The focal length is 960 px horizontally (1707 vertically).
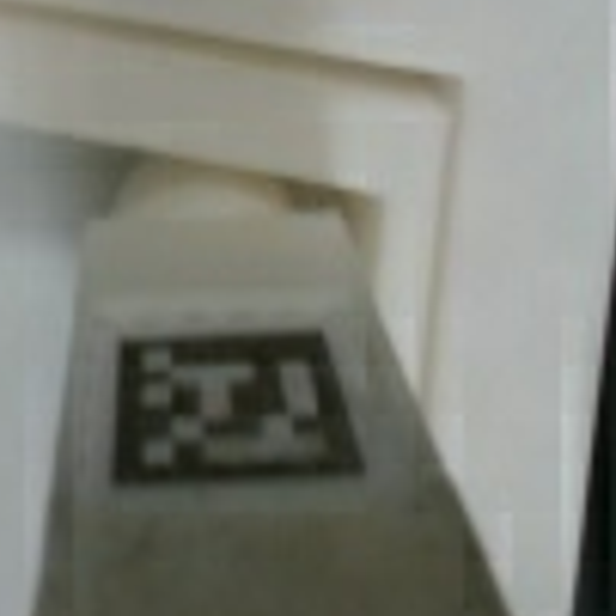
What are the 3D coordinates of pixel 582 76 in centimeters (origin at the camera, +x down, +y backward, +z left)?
(-1.5, -11.6, -3.1)

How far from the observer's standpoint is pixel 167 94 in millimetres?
108

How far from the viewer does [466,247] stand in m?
0.117

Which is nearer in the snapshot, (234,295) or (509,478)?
(234,295)

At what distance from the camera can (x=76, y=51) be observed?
10.6 centimetres

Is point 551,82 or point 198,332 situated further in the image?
point 551,82

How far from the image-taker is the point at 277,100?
4.37 inches

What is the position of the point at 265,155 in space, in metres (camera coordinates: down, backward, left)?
(-0.010, -0.111, 0.005)

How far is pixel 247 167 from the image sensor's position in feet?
0.371

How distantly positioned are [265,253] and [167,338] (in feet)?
0.056

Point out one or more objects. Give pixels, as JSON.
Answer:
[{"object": "leg", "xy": [253, 503]}]

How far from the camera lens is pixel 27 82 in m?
0.105

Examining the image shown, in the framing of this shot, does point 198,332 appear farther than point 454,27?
No

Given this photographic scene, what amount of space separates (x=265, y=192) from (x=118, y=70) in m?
0.020

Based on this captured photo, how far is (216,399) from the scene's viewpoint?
0.259ft

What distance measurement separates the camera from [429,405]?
12.0 cm

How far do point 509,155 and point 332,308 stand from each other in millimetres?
34

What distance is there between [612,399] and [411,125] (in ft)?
0.186
